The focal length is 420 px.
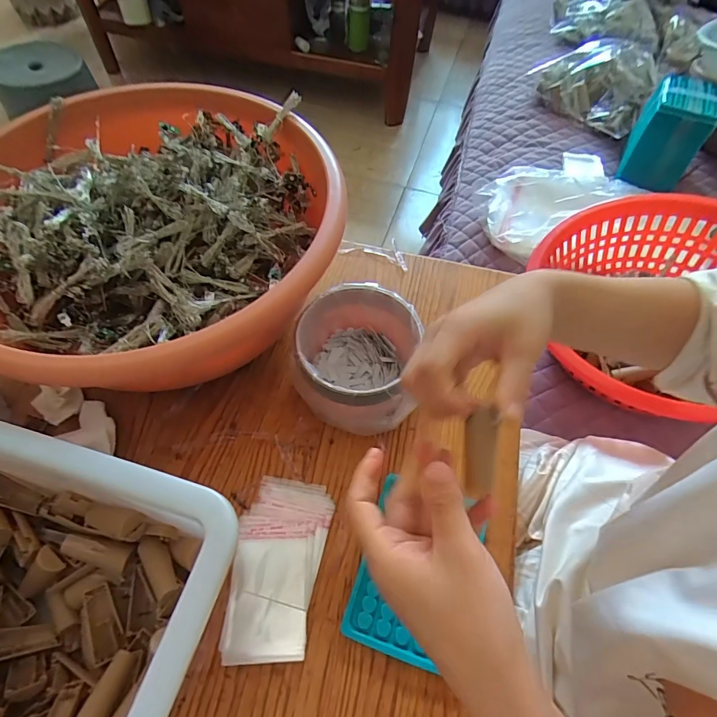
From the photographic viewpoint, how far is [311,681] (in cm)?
31.2

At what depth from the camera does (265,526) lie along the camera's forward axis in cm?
36.0

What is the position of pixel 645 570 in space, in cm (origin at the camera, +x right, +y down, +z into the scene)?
(17.9, 13.3, 26.0)

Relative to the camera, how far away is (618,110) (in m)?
0.777

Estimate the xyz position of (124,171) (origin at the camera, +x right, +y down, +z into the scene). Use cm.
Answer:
(-22.2, -17.7, 39.6)

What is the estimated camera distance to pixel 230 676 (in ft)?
1.021

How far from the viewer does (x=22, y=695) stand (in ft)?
0.884

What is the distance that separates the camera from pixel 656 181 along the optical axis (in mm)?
715

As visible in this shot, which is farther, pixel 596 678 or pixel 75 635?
pixel 75 635

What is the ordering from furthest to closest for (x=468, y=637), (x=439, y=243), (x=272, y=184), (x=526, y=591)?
(x=439, y=243), (x=272, y=184), (x=526, y=591), (x=468, y=637)

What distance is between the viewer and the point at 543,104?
0.849 m

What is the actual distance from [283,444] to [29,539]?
0.199 metres

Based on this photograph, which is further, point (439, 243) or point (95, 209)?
point (439, 243)

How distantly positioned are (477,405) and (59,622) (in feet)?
1.095

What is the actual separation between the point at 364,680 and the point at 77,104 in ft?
1.932

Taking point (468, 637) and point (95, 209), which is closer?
point (468, 637)

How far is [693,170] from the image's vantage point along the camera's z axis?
76.0 cm

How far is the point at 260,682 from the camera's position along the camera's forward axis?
1.018 feet

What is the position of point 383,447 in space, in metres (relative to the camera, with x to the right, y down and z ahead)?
(0.024, 0.087, 0.405)

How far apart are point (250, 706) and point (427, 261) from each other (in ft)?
1.548

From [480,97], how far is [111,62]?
1443mm

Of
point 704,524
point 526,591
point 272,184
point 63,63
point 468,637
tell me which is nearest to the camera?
point 468,637

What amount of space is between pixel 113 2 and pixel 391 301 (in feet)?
6.378
